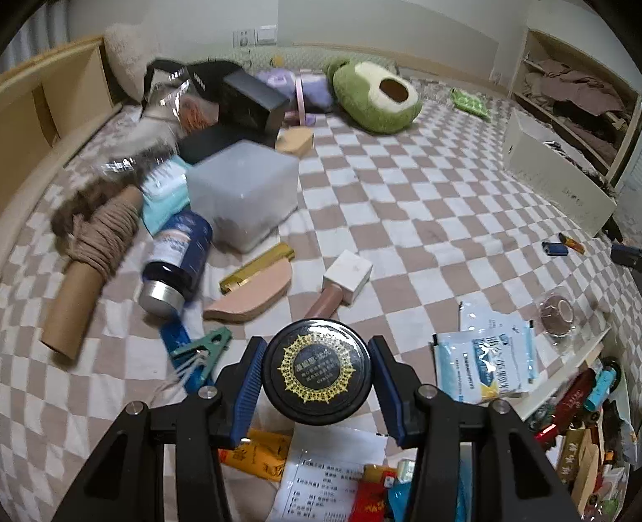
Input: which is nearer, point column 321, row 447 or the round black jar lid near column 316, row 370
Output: The round black jar lid near column 316, row 370
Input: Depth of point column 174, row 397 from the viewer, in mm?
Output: Roughly 145 mm
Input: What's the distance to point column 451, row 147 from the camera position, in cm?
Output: Roughly 45.0 cm
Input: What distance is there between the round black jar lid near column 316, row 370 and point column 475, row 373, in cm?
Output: Roughly 15.5 cm
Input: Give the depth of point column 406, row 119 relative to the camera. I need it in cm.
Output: Roughly 42.7 cm
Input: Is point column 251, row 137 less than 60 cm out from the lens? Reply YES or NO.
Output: YES
